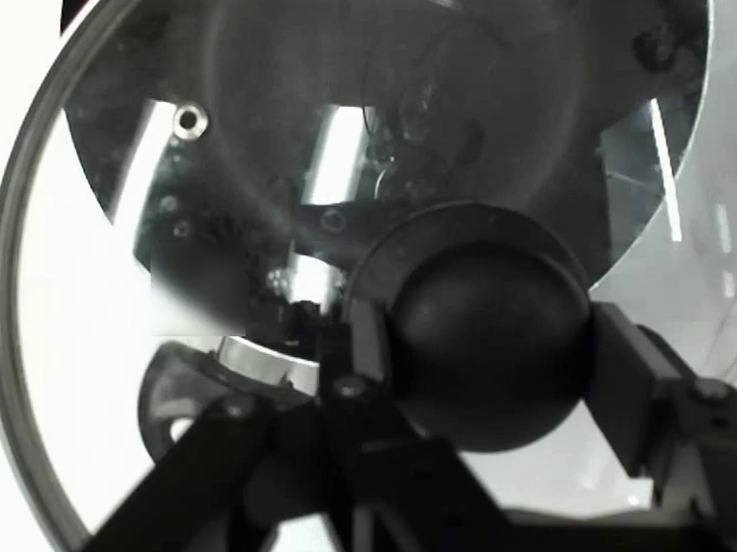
between point 93,29 and point 129,513 which is further from camera
=> Point 93,29 sits farther back.
Need depth of point 231,417 from the camera. A rough figure will do.
=> I'd say 0.11 m.
Of point 248,441 and point 710,186, which is a longer way from the camera?
=> Point 710,186 is deeper.
At what distance from the camera does point 224,445 appear? A rough figure will do.
=> 0.11 m.
How far away from the viewer does point 681,408 sit? A rough figure will do.
=> About 0.12 m.
